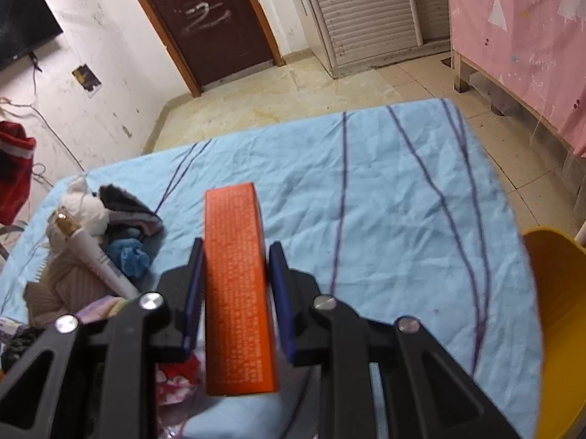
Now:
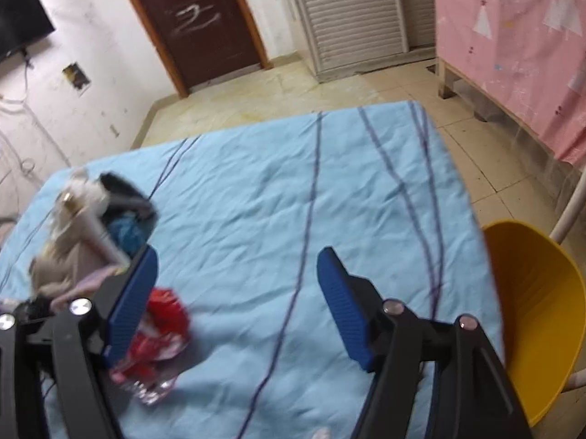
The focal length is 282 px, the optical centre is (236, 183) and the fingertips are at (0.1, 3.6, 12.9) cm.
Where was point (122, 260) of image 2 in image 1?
[123, 288]
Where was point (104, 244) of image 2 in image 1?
[103, 269]
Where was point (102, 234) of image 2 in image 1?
[101, 257]
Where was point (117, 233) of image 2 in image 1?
[119, 255]
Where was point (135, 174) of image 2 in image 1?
[141, 184]
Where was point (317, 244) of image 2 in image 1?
[349, 271]
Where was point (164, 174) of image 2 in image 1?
[172, 184]
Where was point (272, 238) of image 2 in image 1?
[296, 263]
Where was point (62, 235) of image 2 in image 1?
[57, 259]
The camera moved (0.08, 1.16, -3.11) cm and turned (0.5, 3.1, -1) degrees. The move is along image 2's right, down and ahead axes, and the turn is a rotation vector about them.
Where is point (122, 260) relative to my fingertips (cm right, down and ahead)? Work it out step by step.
Same point in image 1: (123, 288)
Lens distortion: too large to triangulate
Estimated depth ~ 19.4 cm
Right of the camera ~ -8.6 cm
Down from the camera ~ 5.8 cm
Offset = (right, down, depth) - fingertips = (-8.6, 5.8, 19.4) - (0.1, 3.6, 12.9) = (-8.7, 2.2, 6.5) cm
Would closing now pinch that exact spot? no
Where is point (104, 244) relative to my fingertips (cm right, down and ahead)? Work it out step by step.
Same point in image 1: (103, 269)
Lens distortion: too large to triangulate
Estimated depth ~ 19.0 cm
Right of the camera ~ -9.9 cm
Down from the camera ~ 4.5 cm
Offset = (right, down, depth) - fingertips = (-9.9, 4.5, 19.0) - (0.1, 3.6, 12.9) = (-10.0, 0.9, 6.1) cm
Would closing now pinch that exact spot? no
